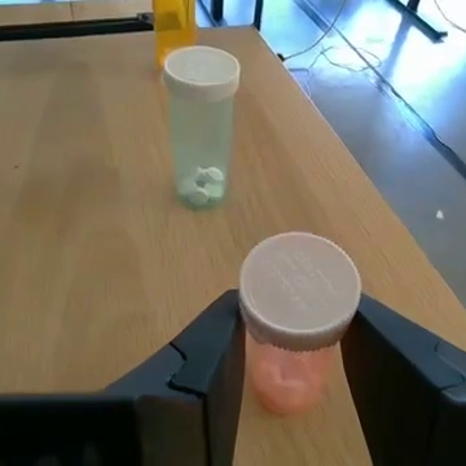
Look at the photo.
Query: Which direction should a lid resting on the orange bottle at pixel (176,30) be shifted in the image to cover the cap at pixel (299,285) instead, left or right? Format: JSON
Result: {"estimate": "right"}
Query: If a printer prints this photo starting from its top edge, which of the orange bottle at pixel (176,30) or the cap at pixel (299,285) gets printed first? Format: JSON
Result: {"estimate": "the orange bottle"}
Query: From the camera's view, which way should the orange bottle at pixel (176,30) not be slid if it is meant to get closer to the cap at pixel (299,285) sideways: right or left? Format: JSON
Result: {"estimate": "left"}
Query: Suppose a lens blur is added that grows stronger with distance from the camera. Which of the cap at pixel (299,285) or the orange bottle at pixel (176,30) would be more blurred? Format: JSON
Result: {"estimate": "the orange bottle"}
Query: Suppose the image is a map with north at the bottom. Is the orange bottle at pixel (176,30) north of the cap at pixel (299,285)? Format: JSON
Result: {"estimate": "no"}
